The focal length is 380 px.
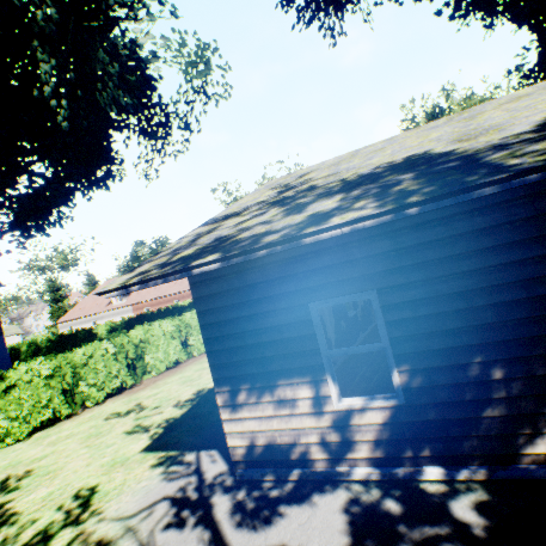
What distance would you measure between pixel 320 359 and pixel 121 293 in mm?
3048

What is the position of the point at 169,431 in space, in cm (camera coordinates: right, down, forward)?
(-256, 394, 1003)

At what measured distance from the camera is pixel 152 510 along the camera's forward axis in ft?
21.6

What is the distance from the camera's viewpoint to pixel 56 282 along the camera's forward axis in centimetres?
6103

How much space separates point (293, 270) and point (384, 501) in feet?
10.8

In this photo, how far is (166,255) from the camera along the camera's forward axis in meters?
6.41

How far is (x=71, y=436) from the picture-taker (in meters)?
12.0

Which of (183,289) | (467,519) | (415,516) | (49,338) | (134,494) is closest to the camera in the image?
(467,519)

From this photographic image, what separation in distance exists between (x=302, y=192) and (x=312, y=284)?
2.03 m

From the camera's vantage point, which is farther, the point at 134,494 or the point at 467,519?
the point at 134,494

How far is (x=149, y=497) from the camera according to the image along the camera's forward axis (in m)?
7.02

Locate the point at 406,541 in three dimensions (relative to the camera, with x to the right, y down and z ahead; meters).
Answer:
(1.50, 2.97, 4.33)

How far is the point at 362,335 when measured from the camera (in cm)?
1369

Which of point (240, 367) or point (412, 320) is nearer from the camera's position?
point (412, 320)

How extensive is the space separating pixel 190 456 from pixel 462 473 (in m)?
5.38

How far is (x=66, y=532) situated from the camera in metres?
6.71

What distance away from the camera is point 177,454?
8494 millimetres

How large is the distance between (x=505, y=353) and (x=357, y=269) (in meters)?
2.10

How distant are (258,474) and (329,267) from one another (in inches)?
141

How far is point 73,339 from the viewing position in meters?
38.0

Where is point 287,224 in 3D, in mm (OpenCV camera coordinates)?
(194, -646, 4938)

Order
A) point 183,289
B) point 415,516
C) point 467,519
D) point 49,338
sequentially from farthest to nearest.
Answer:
1. point 183,289
2. point 49,338
3. point 415,516
4. point 467,519

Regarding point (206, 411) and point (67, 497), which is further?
point (206, 411)
